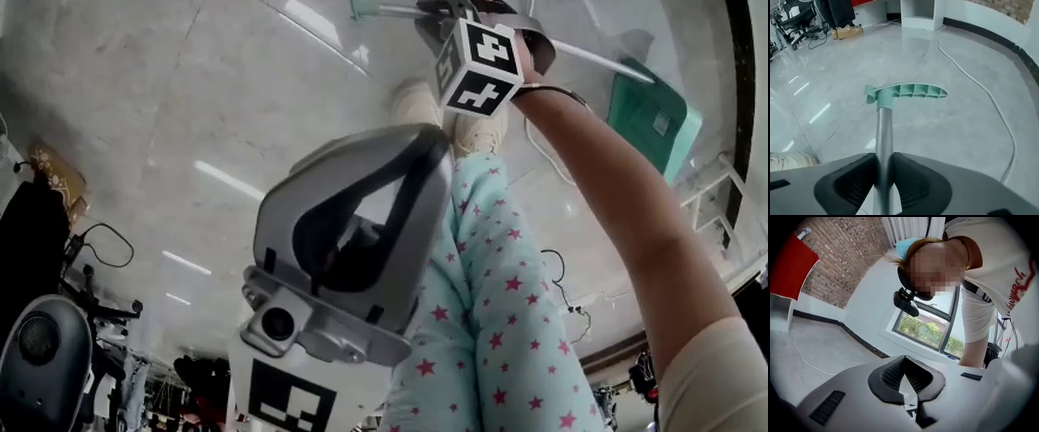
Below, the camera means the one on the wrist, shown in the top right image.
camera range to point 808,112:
23.1 cm
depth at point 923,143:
21.1 cm
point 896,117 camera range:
24.6 cm
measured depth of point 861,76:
34.2 cm
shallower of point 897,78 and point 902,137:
Point 902,137
